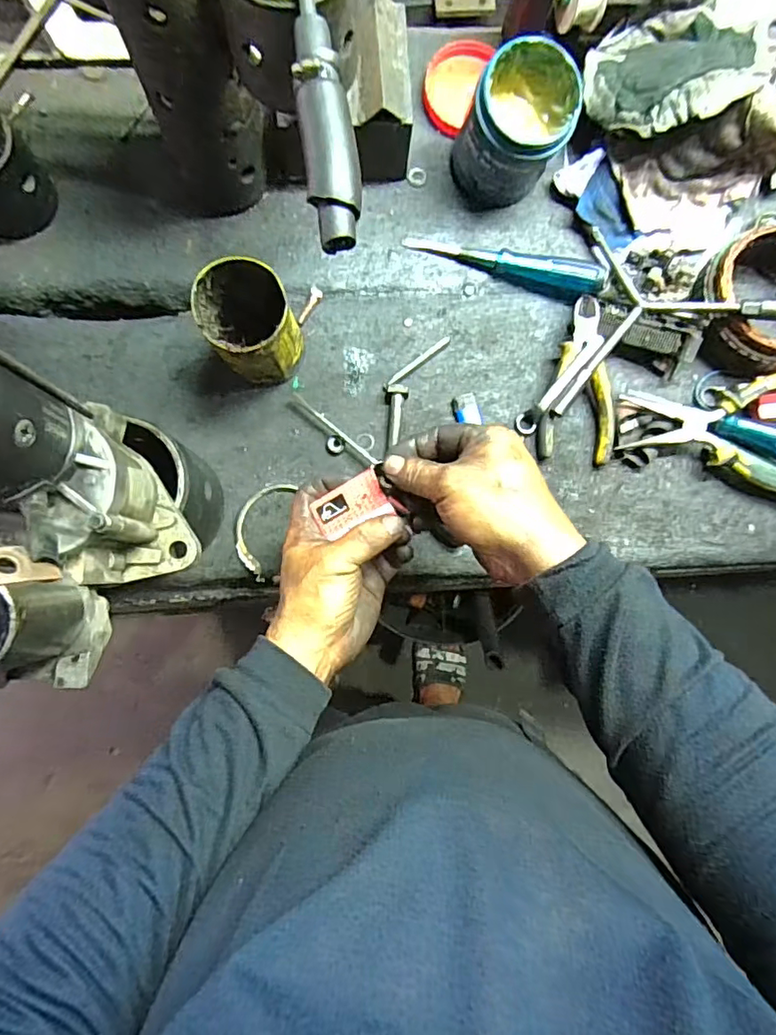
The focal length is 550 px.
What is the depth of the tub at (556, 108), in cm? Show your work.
Edges: (549, 37), (479, 210)
Actual size across the line of sight: about 17.3 cm
Apparent size = sqrt((549 - 479)^2 + (210 - 37)^2) = 187 px
Depth = focal length * actual size / apparent size = 550 * 17.3 / 187 = 50.9 cm
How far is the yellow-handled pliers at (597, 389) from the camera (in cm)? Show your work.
Edges: (584, 296), (599, 467)
Actual size across the line of sight: about 16.6 cm
Apparent size = sqrt((599 - 584)^2 + (467 - 296)^2) = 172 px
Depth = focal length * actual size / apparent size = 550 * 16.6 / 172 = 53.1 cm
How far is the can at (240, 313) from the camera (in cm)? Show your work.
Edges: (247, 257), (247, 382)
Actual size across the line of sight: about 11.1 cm
Apparent size = 382 - 257 = 125 px
Depth = focal length * actual size / apparent size = 550 * 11.1 / 125 = 48.8 cm
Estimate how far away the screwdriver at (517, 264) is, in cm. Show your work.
Edges: (401, 244), (606, 282)
Actual size across the line of sight: about 20.5 cm
Apparent size = sqrt((606 - 401)^2 + (282 - 244)^2) = 208 px
Depth = focal length * actual size / apparent size = 550 * 20.5 / 208 = 54.2 cm
